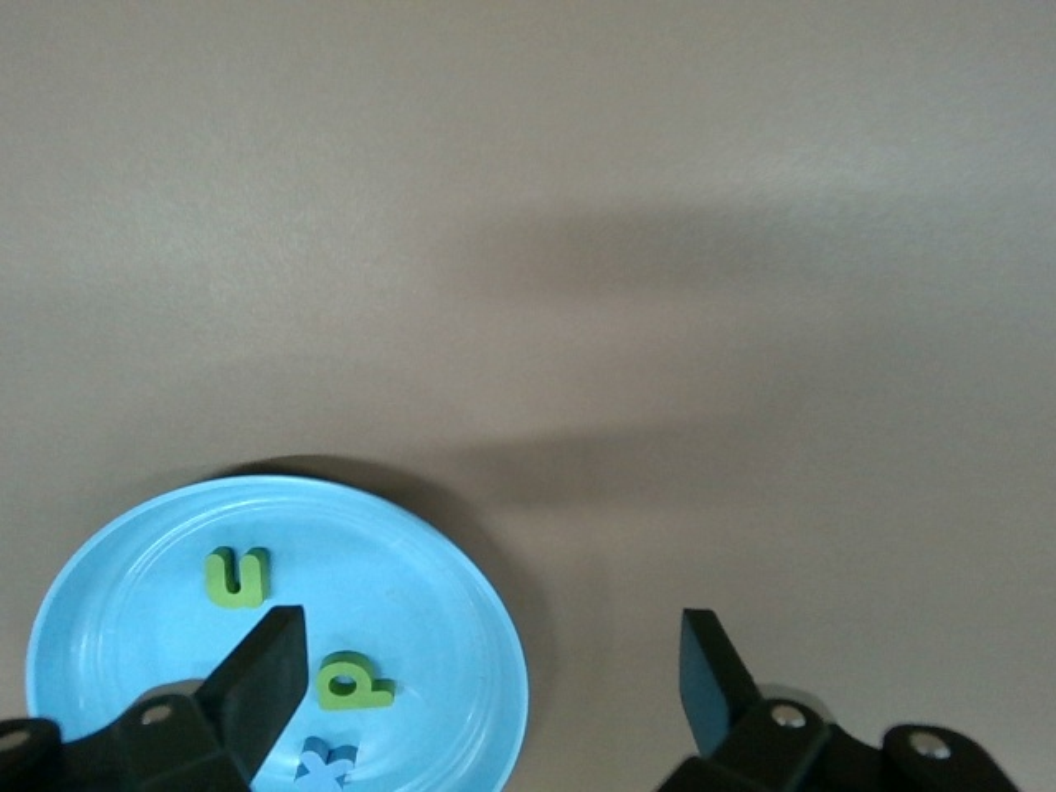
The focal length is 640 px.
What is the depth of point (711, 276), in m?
0.258
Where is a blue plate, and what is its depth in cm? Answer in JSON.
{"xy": [129, 622], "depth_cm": 26.7}
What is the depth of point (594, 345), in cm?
26.1
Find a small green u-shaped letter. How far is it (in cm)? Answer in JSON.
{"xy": [243, 589], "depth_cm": 26.2}
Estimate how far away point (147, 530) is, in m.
0.250
